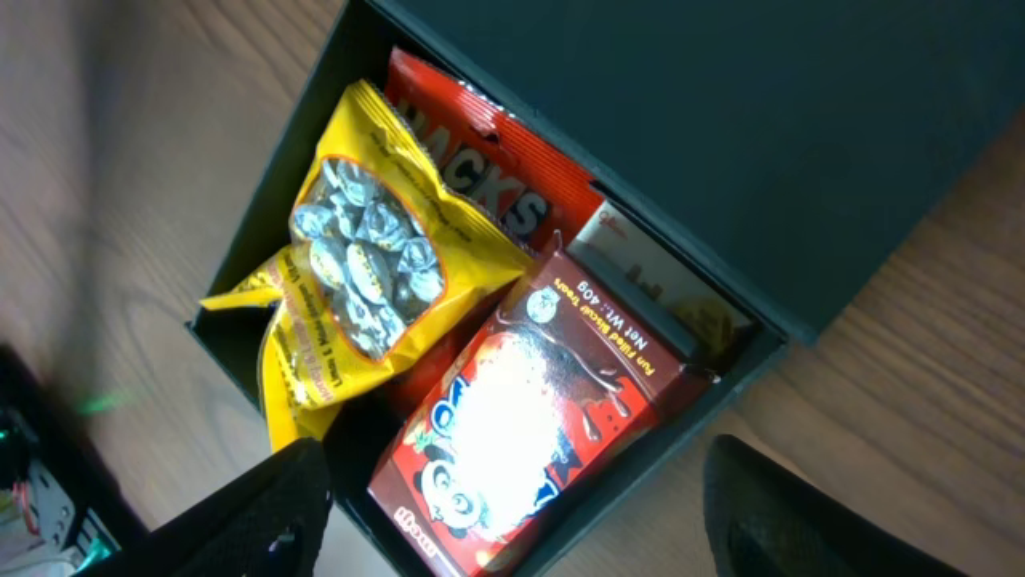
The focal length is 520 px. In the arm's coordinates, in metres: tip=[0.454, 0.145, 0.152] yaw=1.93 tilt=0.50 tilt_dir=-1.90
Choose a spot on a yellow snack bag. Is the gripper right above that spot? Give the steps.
Yellow snack bag: pixel (401, 255)
Spot straight below the gripper: (608, 361)
Error right in the picture ~ -0.089 m
Error up in the picture ~ 0.032 m
Picture right, in the arm's axes = (cos(yaw), sin(yaw)) = (cos(1.93), sin(1.93)) = (-0.352, 0.936)
Picture up, in the arm's axes = (-sin(yaw), cos(yaw)) = (-0.936, -0.352)
Move = error right * picture right + error up * picture up = -0.089 * (-0.352, 0.936) + 0.032 * (-0.936, -0.352) = (0.001, -0.095) m
New position = tip + move = (0.454, 0.145) + (0.001, -0.095) = (0.455, 0.050) m
Distance to move = sqrt(0.001**2 + (-0.095)**2) = 0.095 m
Lined up (within 0.02 m)? 0.095 >= 0.02, so no
